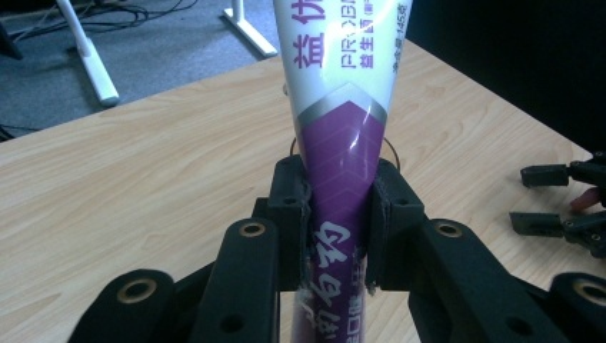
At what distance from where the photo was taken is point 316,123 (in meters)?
0.08

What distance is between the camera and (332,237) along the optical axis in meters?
0.09

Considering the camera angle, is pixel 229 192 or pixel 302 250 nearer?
pixel 302 250

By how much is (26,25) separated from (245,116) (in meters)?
1.85

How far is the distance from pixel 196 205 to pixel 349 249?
239 millimetres

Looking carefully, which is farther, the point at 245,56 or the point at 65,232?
the point at 245,56

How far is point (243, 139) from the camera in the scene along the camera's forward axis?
0.36 metres

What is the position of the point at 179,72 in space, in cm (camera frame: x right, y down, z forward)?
(-55.9, -45.1, 139.8)

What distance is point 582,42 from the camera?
2.918 feet

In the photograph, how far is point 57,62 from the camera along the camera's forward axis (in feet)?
4.46

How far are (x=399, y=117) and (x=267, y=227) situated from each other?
1.215 feet

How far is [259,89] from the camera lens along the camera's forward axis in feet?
1.37

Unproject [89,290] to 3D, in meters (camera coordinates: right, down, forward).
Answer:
(-0.167, 0.093, 0.240)

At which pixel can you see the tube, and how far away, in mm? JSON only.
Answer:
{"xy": [336, 143], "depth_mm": 83}

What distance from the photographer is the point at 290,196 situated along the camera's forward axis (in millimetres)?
81

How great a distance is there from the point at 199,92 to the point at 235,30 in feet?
4.71

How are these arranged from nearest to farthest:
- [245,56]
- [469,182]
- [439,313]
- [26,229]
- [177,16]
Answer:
[439,313] < [26,229] < [469,182] < [245,56] < [177,16]

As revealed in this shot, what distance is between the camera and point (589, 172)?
0.30 metres
